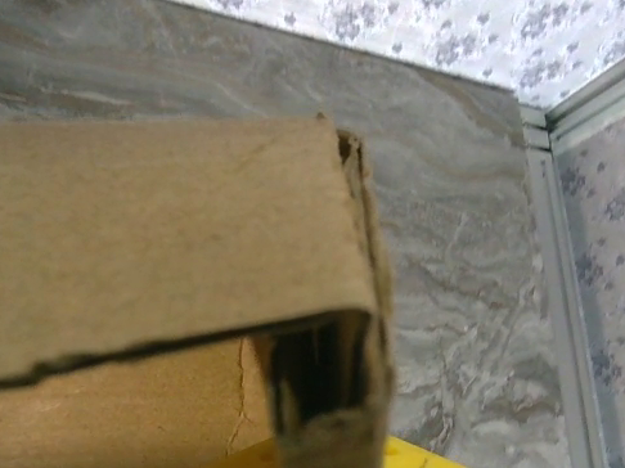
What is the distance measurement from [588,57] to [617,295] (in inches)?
10.40

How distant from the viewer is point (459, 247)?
0.493 metres

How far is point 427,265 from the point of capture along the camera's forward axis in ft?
1.547

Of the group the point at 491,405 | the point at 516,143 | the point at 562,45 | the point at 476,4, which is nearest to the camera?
the point at 491,405

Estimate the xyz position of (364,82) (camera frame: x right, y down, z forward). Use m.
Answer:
(0.053, -0.152, 0.516)

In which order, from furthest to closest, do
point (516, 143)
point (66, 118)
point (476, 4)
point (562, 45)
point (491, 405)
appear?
1. point (516, 143)
2. point (562, 45)
3. point (476, 4)
4. point (491, 405)
5. point (66, 118)

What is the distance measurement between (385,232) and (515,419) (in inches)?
8.36

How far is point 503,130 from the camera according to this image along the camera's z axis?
569mm

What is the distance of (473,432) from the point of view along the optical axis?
432 millimetres

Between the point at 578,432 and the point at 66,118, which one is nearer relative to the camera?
the point at 66,118

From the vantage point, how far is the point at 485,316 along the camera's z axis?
1.563 feet

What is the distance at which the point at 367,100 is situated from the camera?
509mm

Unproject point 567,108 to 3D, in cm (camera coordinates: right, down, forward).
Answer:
(31.3, -15.4, 61.5)

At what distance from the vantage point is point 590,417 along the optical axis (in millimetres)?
506

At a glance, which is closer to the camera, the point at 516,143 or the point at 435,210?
the point at 435,210

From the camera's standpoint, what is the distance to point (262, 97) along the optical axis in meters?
0.466

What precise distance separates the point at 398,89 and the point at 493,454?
36.7 centimetres

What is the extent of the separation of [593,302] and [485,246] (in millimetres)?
187

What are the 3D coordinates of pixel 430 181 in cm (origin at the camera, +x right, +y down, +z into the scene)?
(11.8, -5.2, 50.5)

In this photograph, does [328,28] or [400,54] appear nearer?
[328,28]

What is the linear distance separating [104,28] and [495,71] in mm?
402

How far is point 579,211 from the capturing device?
61.7cm

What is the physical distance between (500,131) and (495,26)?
0.379 ft
